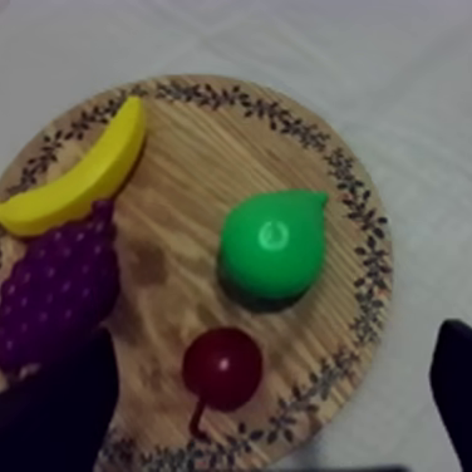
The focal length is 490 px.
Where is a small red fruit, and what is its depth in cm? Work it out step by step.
Location: (222, 368)
Endpoints: (186, 385), (261, 376)
Size in the image = sqrt((261 - 186)**2 + (385 - 376)**2) = 76 px
True size ~ 4.7 cm
Distance from the camera = focal length * true size / size in the image = 490 * 4.7 / 76 = 30.3 cm
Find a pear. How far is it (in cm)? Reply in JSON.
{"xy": [271, 245], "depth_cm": 29.8}
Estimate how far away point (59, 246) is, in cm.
30.0
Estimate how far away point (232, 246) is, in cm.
30.3
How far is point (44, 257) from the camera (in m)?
0.296
